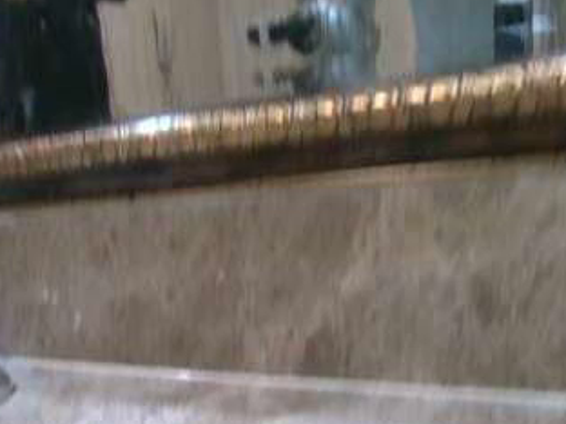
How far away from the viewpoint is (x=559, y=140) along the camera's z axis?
0.42 meters

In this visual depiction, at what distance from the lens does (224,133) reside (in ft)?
1.58

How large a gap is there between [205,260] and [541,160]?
0.864 feet

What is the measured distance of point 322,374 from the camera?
49.7 centimetres

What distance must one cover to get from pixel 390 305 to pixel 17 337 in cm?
39.6

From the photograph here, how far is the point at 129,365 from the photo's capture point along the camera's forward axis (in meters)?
0.56

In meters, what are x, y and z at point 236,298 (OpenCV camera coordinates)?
(-0.042, 0.057, 0.511)

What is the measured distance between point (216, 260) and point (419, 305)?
0.17 m

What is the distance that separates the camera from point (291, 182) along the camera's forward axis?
0.48m

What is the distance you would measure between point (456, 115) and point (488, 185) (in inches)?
1.78

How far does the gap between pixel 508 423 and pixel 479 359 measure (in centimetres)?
4.4

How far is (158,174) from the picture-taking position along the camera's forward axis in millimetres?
513

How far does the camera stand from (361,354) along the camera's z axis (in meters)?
0.48

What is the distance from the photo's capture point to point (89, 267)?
0.56m

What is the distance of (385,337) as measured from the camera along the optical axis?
47.5 cm

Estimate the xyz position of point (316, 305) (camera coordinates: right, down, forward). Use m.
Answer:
(0.026, 0.058, 0.490)

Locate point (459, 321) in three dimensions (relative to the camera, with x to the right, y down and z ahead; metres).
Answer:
(0.130, 0.063, 0.456)

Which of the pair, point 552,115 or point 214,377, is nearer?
point 552,115

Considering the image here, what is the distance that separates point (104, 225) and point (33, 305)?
0.394ft
